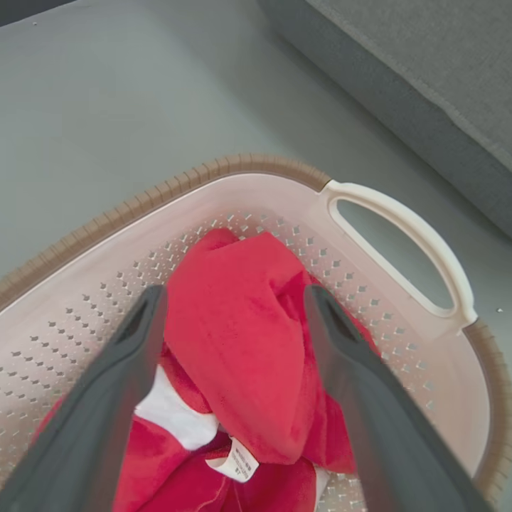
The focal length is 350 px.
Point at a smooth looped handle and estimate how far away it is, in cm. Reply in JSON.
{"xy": [349, 193], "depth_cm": 21.1}
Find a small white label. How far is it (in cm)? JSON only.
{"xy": [239, 464], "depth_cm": 21.5}
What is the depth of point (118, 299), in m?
0.256
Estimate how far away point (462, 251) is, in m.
0.421
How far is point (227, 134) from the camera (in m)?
0.442
